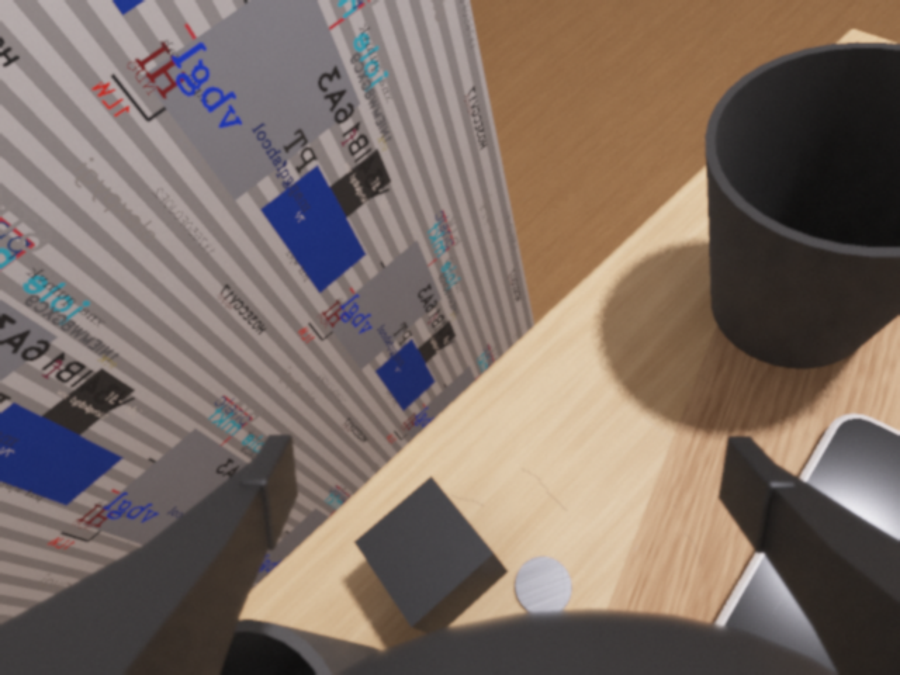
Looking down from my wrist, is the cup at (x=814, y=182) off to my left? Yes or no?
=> No.
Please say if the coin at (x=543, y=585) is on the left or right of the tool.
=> Right.
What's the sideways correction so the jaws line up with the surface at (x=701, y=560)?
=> Right 7.6 centimeters.
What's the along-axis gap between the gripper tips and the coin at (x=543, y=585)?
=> 7.2 centimeters.
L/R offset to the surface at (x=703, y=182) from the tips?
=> Right 11.0 centimeters.
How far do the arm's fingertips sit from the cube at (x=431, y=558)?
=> 9.4 centimeters.
